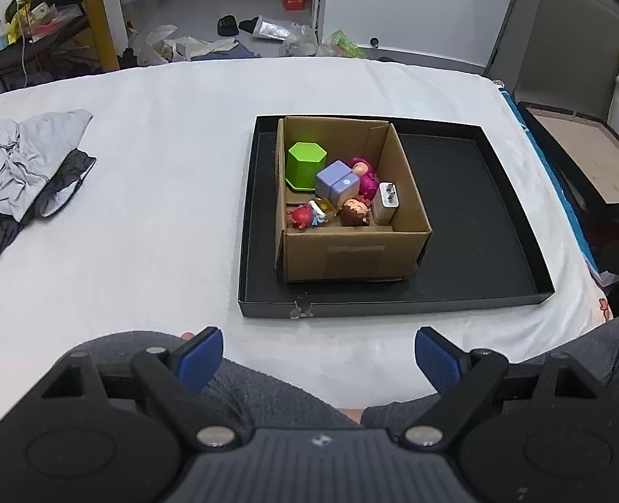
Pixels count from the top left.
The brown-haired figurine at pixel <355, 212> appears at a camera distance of 44.9 centimeters.
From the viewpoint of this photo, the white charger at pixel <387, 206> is 43.5 centimeters away.
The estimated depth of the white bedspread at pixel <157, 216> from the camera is 48.1 centimeters.
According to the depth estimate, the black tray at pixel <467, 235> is 48.2 centimeters from the camera.
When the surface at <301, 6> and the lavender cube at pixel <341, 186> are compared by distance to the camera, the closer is the lavender cube at pixel <341, 186>.
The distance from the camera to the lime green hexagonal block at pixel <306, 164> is 45.4 centimeters.
